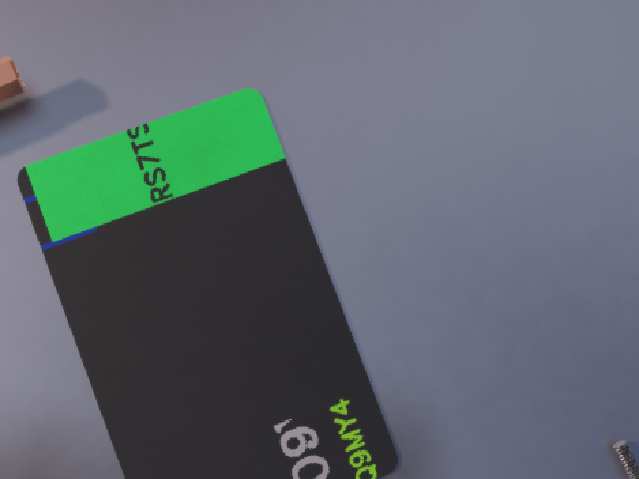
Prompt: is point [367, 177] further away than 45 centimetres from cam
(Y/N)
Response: N

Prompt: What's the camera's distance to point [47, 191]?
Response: 21.8 centimetres.

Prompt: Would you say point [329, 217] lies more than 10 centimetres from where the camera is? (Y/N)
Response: Y

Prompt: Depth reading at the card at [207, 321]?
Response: Looks like 22.1 centimetres.

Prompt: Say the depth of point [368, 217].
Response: 22.9 centimetres, roughly.

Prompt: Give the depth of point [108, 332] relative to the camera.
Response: Point [108, 332] sits about 21.8 centimetres away.

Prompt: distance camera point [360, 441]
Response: It's roughly 22.4 centimetres from the lens.

